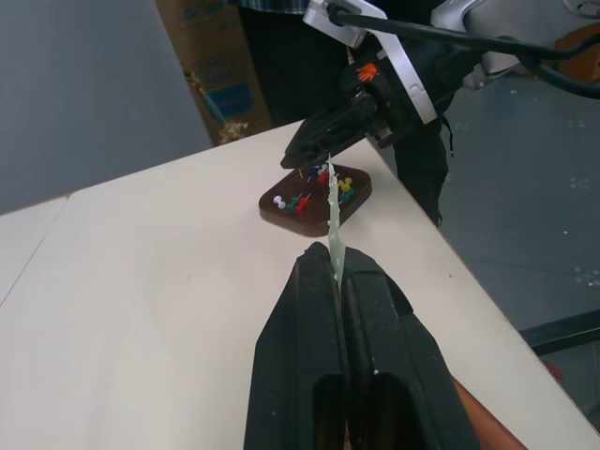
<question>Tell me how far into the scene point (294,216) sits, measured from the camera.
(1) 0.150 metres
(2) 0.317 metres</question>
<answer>(2)</answer>
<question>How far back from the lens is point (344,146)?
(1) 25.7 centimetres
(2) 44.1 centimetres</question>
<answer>(1)</answer>
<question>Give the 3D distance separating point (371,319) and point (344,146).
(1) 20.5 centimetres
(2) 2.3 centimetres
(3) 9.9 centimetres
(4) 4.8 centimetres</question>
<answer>(1)</answer>
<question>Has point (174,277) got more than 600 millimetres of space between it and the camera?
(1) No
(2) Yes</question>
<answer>(1)</answer>
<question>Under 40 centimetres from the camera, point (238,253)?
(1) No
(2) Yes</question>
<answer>(2)</answer>
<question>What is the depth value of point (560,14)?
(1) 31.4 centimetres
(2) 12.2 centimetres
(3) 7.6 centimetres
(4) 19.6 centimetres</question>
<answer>(4)</answer>
